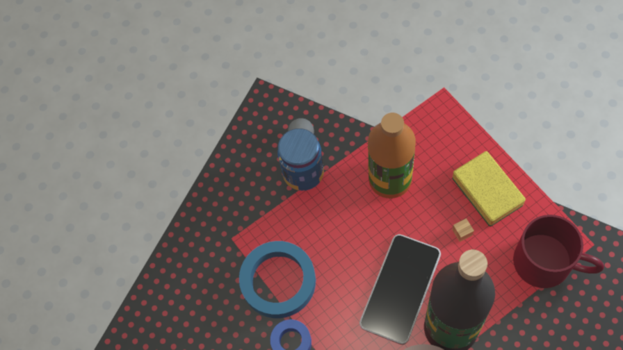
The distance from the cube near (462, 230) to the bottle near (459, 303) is 0.8 feet.
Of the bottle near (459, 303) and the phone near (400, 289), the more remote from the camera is the phone.
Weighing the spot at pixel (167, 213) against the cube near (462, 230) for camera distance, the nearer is the cube near (462, 230).
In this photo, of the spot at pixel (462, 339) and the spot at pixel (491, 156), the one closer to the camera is the spot at pixel (462, 339).
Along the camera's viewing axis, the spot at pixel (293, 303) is 4.0 feet out.
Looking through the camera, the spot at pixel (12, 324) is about 6.3 feet away.
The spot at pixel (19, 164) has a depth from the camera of 6.9 feet.
